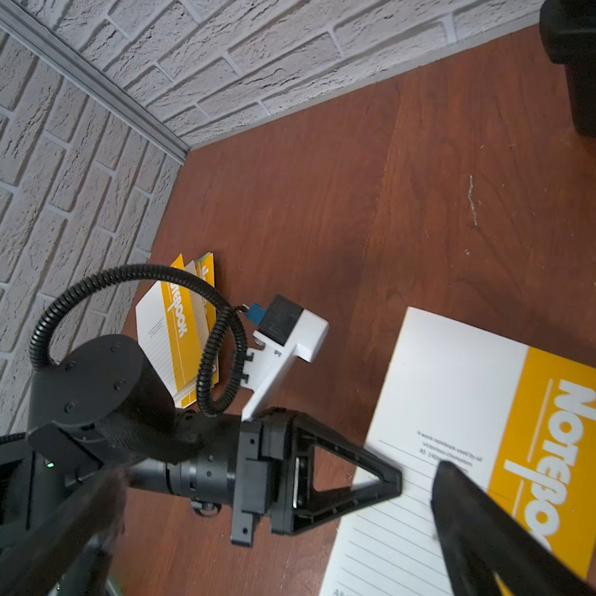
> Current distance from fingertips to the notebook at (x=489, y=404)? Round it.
0.17 m
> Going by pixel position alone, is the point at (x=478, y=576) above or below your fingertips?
below
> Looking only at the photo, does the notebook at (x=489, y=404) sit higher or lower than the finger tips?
higher
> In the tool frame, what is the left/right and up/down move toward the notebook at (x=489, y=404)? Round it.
0.13 m to the right, 0.06 m down
